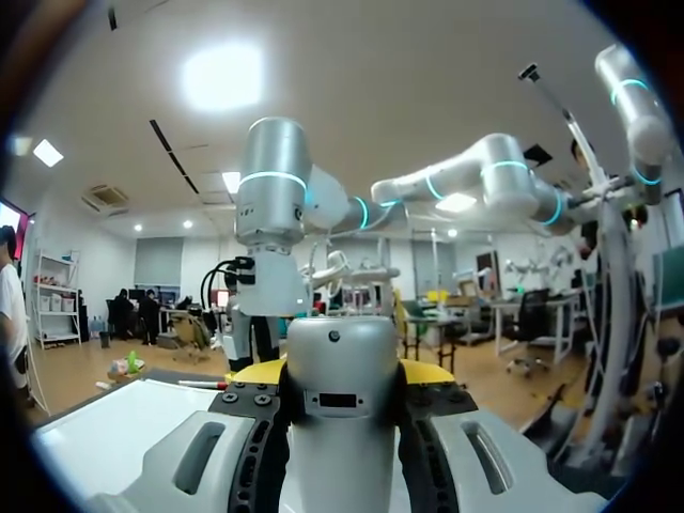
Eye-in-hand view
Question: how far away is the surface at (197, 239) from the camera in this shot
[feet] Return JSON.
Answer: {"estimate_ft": 14.1}

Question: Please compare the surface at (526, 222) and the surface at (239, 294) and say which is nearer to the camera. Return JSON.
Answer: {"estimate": "surface at (239, 294)"}

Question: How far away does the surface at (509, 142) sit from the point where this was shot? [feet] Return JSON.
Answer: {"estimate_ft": 1.2}

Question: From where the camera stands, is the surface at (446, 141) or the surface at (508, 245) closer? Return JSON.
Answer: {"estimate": "surface at (446, 141)"}

